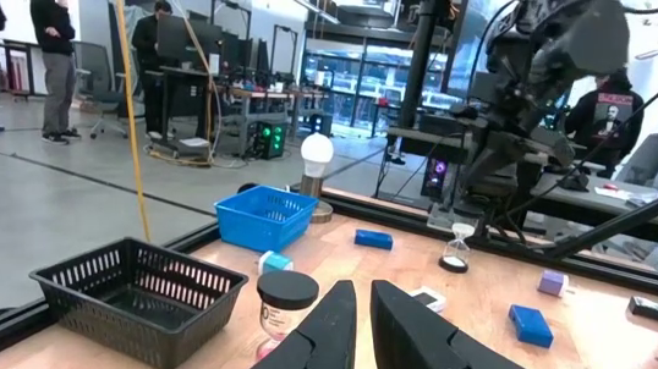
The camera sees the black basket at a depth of 41 centimetres.
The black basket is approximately 16 centimetres in width.
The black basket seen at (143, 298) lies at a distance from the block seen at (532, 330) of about 43 centimetres.
